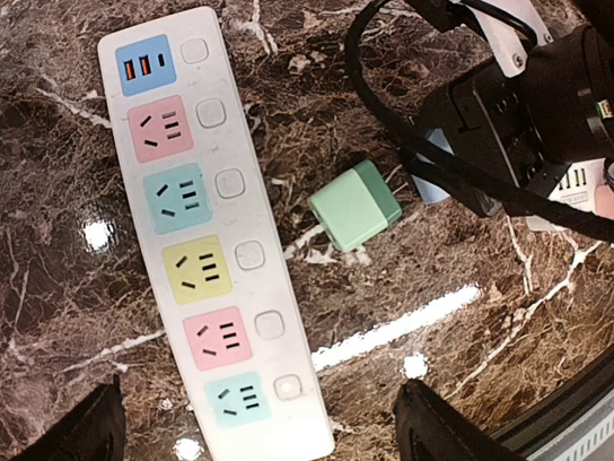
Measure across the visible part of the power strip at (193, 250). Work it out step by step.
Actual size ~ 7.6 cm
Opposite edges: (146, 264), (274, 228)
Size in the image = sqrt((274 - 146)**2 + (264 - 228)**2) = 133 px
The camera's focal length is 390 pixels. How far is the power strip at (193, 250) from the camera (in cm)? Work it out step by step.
Distance from the camera = focal length * actual size / size in the image = 390 * 7.6 / 133 = 22.3 cm
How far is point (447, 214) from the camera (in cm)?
25.2
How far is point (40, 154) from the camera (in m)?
0.244
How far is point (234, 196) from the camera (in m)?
0.217
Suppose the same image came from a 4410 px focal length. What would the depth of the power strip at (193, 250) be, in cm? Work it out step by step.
Distance from the camera = focal length * actual size / size in the image = 4410 * 7.6 / 133 = 252.0 cm
